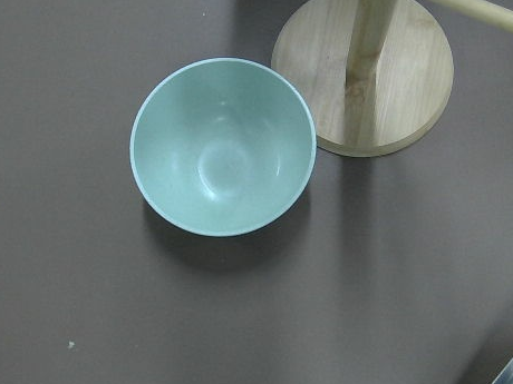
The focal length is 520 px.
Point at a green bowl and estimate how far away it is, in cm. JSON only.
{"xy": [222, 146], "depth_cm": 41.8}
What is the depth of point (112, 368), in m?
0.399
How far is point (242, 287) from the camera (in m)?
0.406
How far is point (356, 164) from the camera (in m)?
0.420
